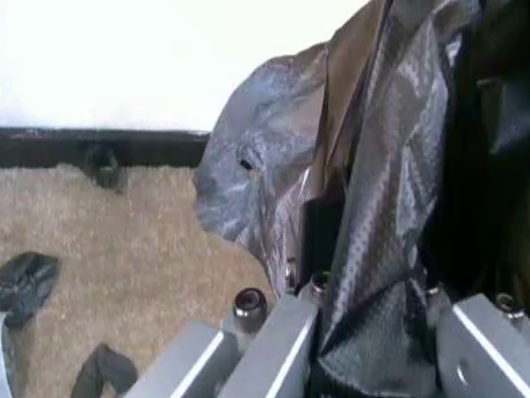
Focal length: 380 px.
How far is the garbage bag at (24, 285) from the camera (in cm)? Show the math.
Physical span: about 5.8 cm
Endpoints: (3, 266), (44, 302)
Apparent span = sqrt((44 - 3)^2 + (302 - 266)^2) = 55 px
Depth = focal length * physical span / apparent span = 380 * 5.8 / 55 = 40.1 cm
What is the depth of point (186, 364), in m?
0.073
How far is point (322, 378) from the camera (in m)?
0.084
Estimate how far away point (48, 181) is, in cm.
47.0
